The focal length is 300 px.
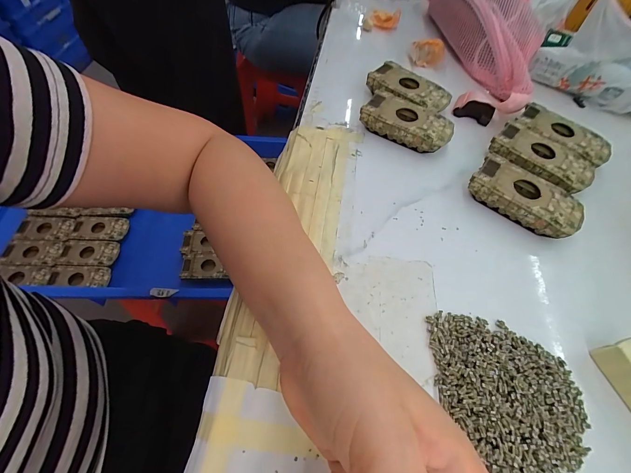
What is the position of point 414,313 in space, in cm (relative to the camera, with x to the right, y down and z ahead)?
(7.8, 6.0, 23.7)

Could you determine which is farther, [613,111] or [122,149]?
[613,111]

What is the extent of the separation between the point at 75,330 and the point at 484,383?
35.4 centimetres

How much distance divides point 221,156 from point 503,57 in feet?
1.210

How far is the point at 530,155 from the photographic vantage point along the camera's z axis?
0.306 m

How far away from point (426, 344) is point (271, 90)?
4.356 feet

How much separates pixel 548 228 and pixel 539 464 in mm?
183

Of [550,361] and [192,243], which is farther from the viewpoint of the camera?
[192,243]

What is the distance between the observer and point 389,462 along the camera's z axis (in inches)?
3.75

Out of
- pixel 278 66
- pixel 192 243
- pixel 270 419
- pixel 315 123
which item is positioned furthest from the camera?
pixel 278 66

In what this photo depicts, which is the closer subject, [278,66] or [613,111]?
[613,111]

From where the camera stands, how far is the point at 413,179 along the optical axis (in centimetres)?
30.8

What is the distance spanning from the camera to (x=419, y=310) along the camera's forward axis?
0.239m

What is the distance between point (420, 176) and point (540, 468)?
9.56 inches

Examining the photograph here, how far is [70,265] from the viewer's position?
528 mm

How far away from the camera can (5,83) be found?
0.507 ft

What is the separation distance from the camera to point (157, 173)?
235mm

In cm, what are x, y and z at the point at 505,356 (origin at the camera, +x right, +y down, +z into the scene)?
(13.6, 8.6, 21.5)

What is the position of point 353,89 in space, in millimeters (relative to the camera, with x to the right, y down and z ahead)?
(52, -197, 405)

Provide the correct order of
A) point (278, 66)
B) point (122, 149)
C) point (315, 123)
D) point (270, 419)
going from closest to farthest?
point (270, 419) → point (122, 149) → point (315, 123) → point (278, 66)

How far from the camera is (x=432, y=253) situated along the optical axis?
0.873ft

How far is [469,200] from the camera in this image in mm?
303

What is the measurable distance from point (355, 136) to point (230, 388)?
0.910 feet
